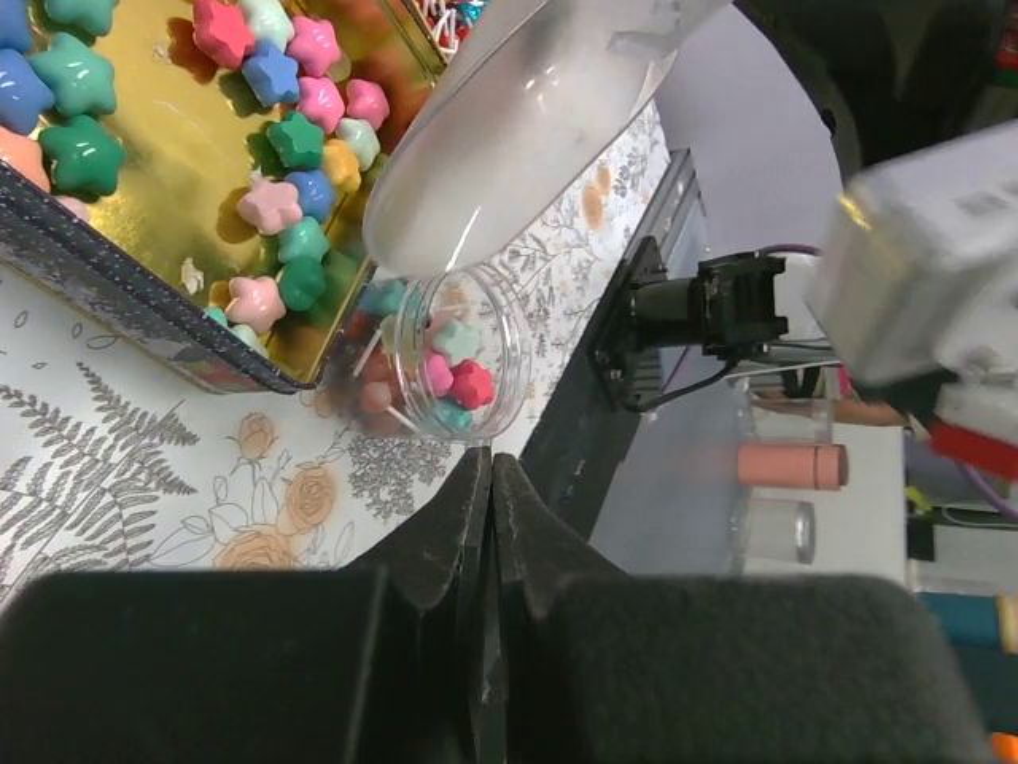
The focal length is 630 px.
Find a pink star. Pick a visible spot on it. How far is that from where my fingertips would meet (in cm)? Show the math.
Where the fingertips would meet: pixel (490, 463), depth ≈ 14.9 cm
Pink star: pixel (315, 48), depth ≈ 26.2 cm
Ahead = object depth - fingertip depth = 26.2 - 14.9 = 11.3 cm
Right of the fingertips ≈ -7.5 cm
Down from the fingertips ≈ -16.1 cm
Straight-line distance = sqrt(ahead^2 + right^2 + down^2) = sqrt(11.3^2 + (-7.5)^2 + (-16.1)^2) = 21.1 cm
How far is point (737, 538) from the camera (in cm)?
89.3
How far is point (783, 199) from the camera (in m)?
0.753
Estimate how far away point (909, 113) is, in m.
0.166
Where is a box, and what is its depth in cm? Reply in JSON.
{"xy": [188, 123], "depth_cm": 23.2}
